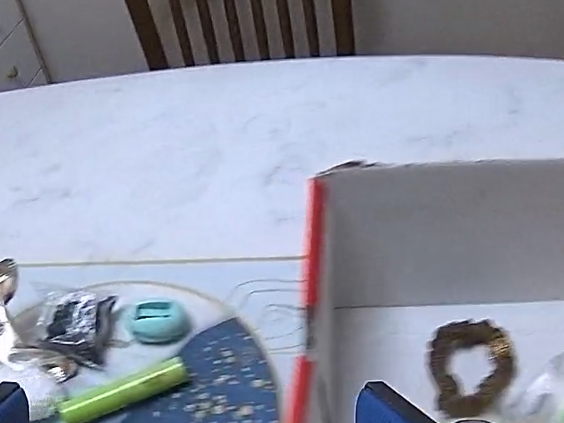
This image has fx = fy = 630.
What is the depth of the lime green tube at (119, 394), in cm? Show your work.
Real size ≈ 8.3 cm
Opposite edges: (60, 417), (186, 369)
Size in pixels = √((186 - 60)² + (417 - 369)²) = 135 px
Depth = focal length · real size / size in pixels = 630 · 8.3 / 135 = 38.7 cm
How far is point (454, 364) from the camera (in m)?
0.340
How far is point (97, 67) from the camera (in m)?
1.439
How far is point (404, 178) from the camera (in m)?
0.318
